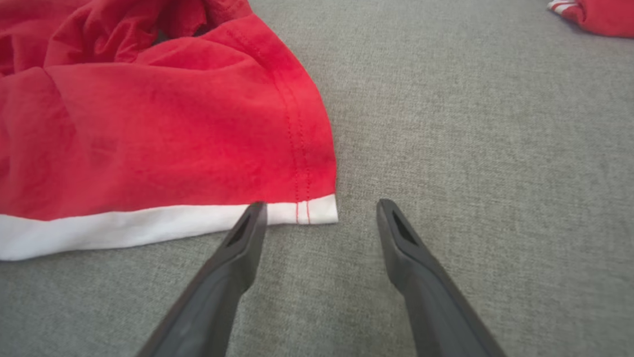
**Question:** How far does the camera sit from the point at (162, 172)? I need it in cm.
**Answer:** 11.7 cm

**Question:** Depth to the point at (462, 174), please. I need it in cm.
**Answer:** 11.3 cm

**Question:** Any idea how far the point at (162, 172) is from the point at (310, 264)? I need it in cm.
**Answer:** 7.1 cm

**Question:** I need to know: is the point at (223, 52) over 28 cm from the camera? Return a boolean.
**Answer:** false

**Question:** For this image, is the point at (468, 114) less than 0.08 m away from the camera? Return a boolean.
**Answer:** false

